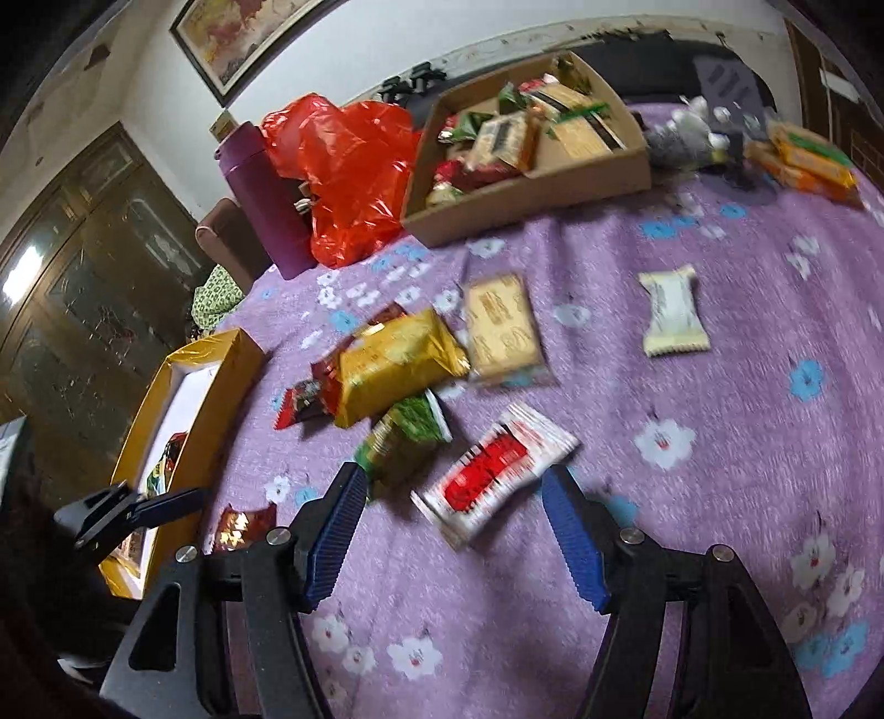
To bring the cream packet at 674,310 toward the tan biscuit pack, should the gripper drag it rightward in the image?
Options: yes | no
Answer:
no
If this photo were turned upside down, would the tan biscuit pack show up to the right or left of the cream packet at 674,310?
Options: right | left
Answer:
right
